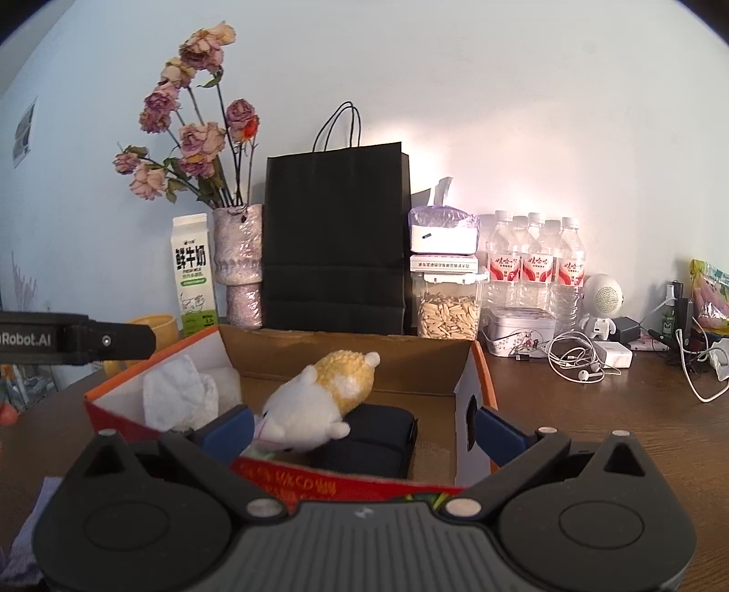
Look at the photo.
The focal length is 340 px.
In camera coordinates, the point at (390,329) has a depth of 551mm.
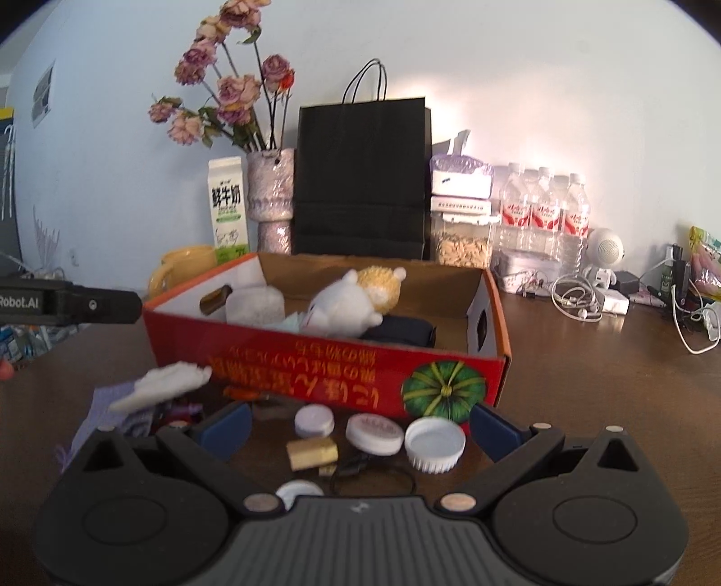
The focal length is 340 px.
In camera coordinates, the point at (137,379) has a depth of 293mm.
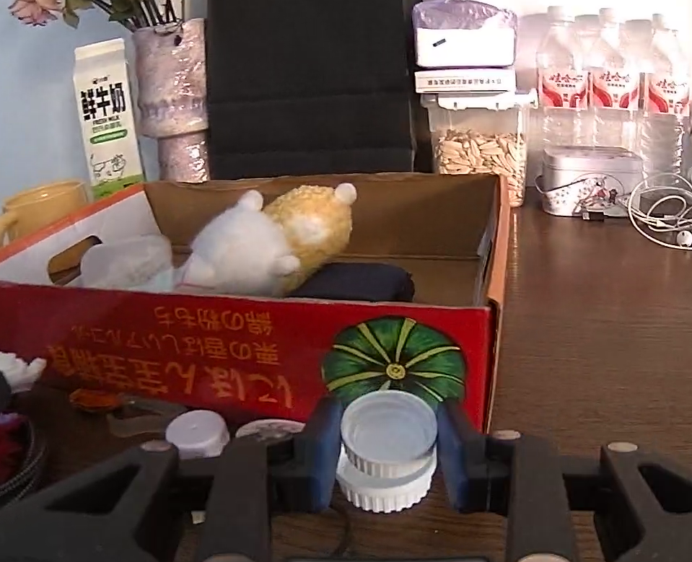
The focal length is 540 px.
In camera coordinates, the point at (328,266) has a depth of 355mm.
